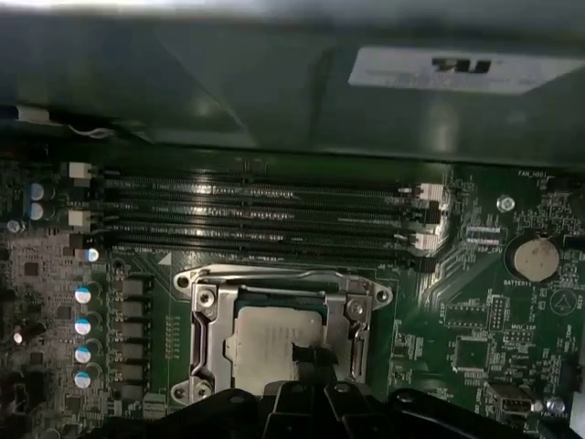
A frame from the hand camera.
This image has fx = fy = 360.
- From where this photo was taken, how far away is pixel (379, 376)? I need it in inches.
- around 6.9 inches
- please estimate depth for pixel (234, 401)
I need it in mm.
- around 104 millimeters
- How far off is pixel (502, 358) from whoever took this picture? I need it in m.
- around 0.173 meters
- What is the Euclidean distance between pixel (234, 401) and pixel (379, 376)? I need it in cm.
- around 9.5 centimeters
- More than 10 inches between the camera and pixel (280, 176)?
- no
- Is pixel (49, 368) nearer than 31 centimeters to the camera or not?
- yes
